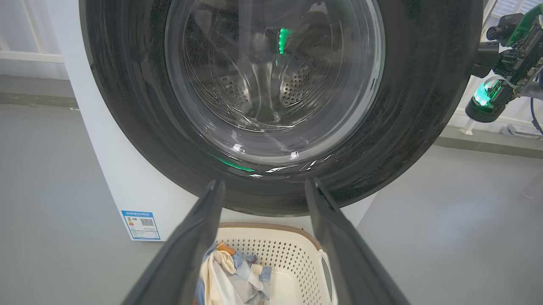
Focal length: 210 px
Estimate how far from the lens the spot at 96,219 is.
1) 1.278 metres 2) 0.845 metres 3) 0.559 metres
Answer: 3
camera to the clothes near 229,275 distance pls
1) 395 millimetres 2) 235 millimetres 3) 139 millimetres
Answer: 1
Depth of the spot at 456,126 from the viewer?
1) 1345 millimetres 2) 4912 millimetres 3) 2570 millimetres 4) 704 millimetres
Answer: 1
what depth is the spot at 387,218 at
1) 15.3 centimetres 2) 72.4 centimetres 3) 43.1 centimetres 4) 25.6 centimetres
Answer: 2
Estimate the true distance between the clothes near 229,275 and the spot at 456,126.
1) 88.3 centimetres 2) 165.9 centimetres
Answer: 2
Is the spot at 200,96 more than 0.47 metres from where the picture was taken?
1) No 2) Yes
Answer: 1
